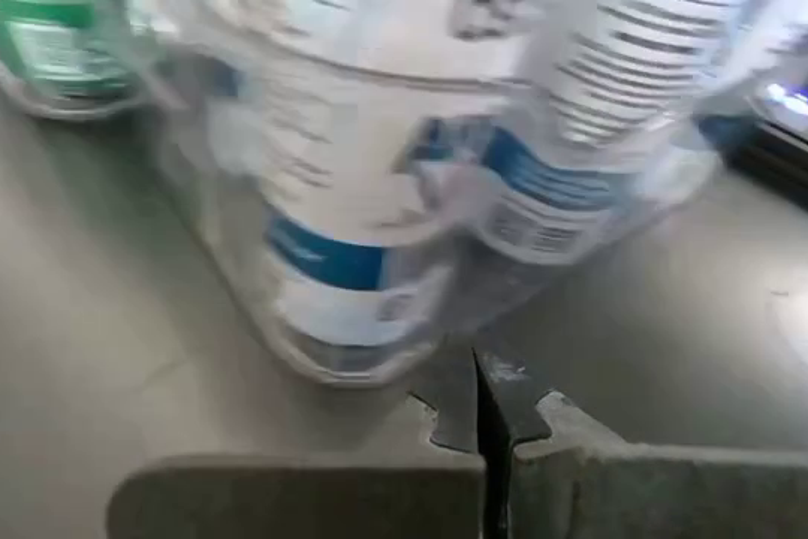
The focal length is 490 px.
Query: What's the distance from my viewpoint to the green can near 44,39? (in centimetres) Format: JSON
Result: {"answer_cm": 18.5}
Query: how much sideways and how much vertical for the gripper to target the green can near 44,39
(in centimetres) Format: JSON Count right and down as positive.
Result: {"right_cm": -15.2, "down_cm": -7.4}
